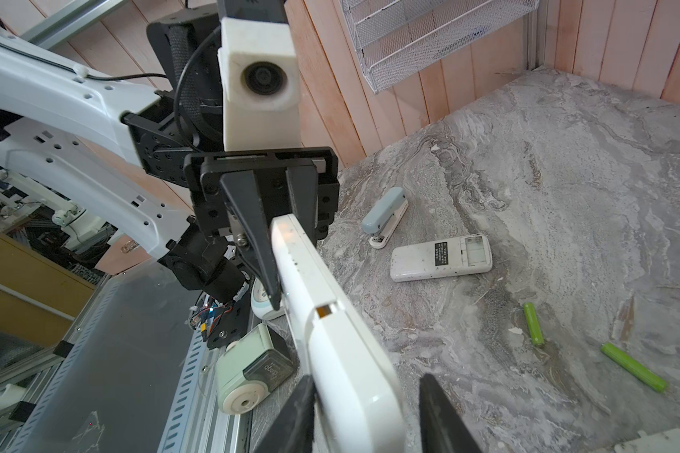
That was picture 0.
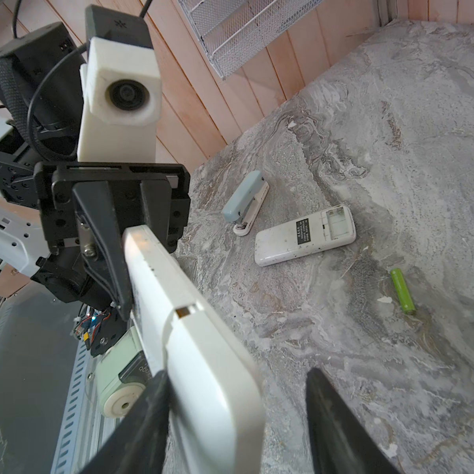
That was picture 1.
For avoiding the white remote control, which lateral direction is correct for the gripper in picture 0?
Left

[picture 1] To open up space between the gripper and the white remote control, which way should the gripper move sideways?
Left

